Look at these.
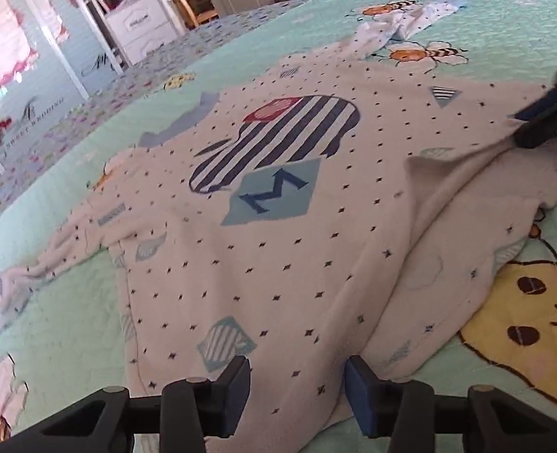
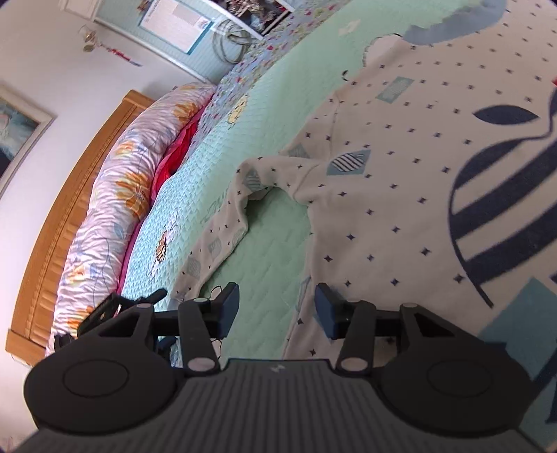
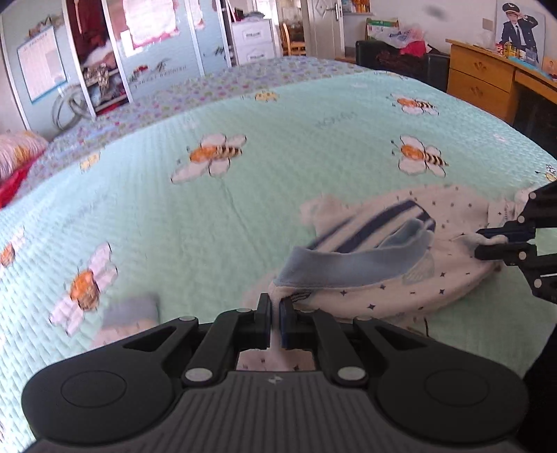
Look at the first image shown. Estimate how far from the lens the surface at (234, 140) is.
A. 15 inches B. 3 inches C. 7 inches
A.
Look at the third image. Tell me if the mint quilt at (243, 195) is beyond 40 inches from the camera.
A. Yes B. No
B.
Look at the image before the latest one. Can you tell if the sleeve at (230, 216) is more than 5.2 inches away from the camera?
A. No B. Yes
B.
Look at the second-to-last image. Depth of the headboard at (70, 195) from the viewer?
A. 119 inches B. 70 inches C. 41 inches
C.
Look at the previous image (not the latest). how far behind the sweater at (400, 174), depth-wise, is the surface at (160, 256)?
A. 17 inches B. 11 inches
A.
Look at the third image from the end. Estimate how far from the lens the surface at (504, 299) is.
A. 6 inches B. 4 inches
A.
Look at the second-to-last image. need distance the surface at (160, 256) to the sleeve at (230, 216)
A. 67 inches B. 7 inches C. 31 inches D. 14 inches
D.
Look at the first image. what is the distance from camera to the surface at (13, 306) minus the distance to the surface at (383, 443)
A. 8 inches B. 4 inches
A.
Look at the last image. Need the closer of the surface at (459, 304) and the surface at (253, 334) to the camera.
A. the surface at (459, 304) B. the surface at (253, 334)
B.
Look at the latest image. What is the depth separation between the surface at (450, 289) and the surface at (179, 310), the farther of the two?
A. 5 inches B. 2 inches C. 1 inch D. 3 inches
D.
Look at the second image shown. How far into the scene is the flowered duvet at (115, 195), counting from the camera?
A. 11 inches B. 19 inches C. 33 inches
C.
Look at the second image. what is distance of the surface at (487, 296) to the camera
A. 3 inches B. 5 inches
A.
